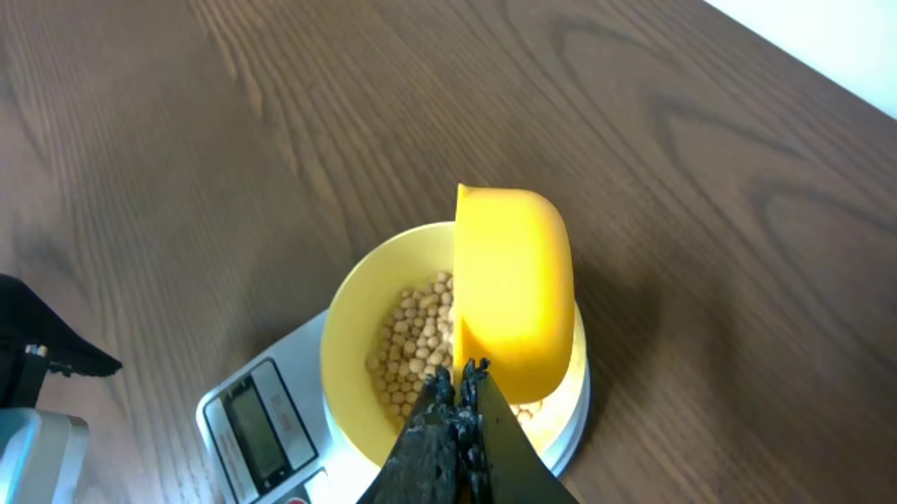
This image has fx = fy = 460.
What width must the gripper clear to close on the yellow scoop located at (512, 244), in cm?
Approx. 3.0 cm.

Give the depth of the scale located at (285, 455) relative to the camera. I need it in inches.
Approx. 10.2 in.

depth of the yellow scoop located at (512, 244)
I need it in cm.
Approx. 11.7 cm.

